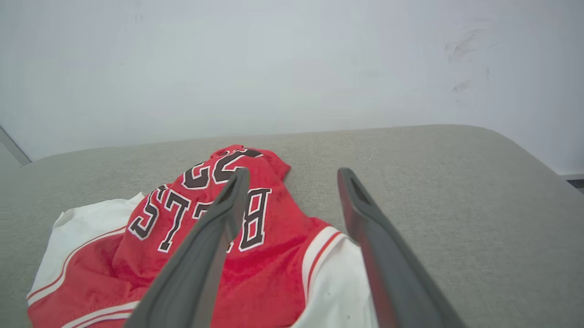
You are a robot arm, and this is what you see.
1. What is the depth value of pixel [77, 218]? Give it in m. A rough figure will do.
0.30
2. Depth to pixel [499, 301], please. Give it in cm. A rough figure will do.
17
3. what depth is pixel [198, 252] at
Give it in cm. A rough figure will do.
7
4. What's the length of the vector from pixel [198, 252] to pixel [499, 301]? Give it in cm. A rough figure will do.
24
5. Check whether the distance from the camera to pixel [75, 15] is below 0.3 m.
no
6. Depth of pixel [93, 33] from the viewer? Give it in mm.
527
